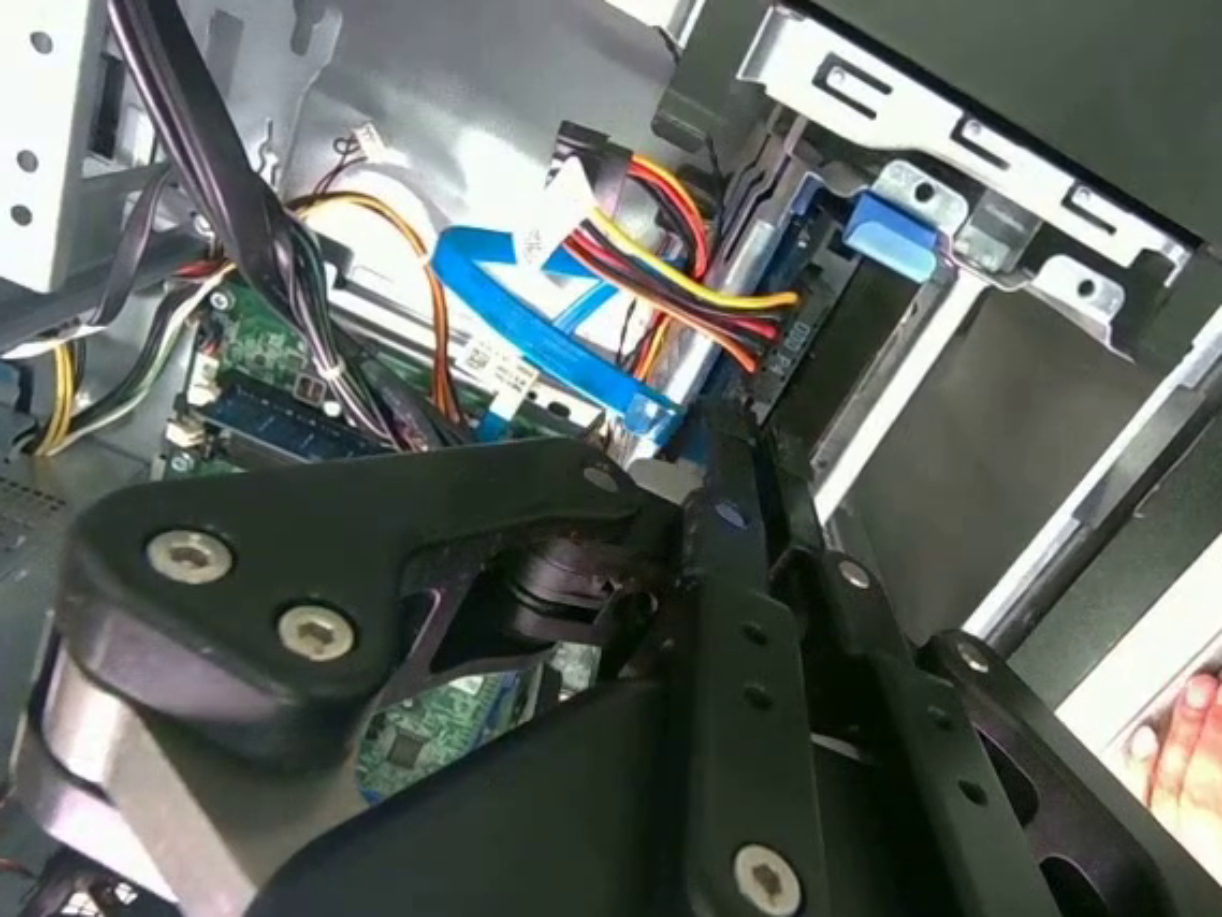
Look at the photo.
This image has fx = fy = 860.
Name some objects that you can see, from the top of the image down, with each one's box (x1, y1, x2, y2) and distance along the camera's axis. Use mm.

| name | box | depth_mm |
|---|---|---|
| black cable bundle | [110, 0, 436, 447] | 212 |
| black cable bundle | [88, 168, 174, 326] | 221 |
| black cable bundle | [71, 283, 198, 434] | 313 |
| green circuit board | [217, 286, 309, 391] | 310 |
| green circuit board | [161, 449, 241, 479] | 332 |
| green circuit board | [357, 674, 522, 801] | 401 |

